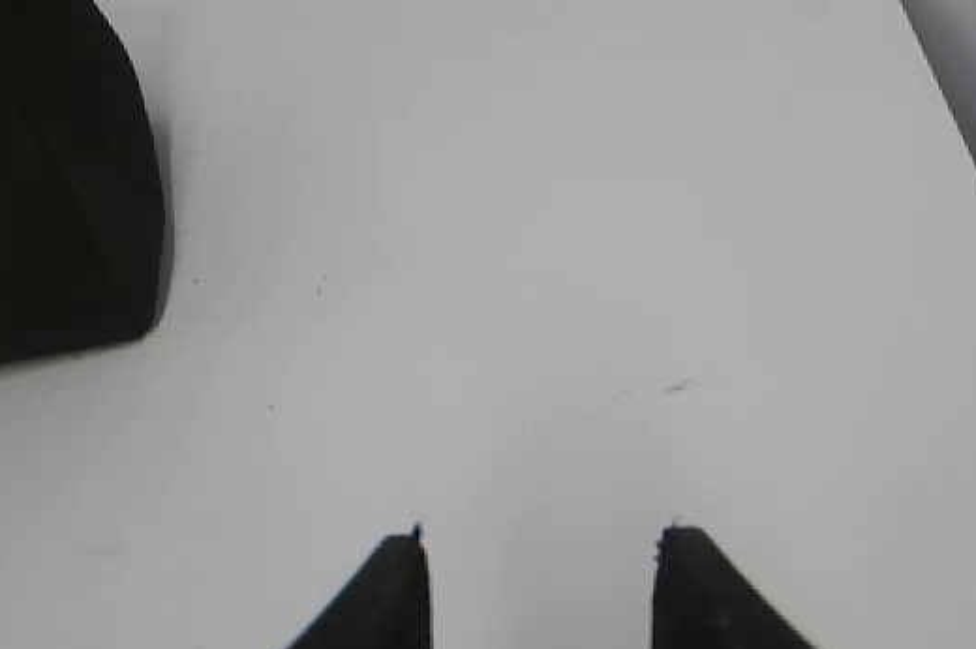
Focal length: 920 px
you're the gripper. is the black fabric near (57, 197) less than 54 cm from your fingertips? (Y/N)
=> Y
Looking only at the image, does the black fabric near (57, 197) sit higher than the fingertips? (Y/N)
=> Y
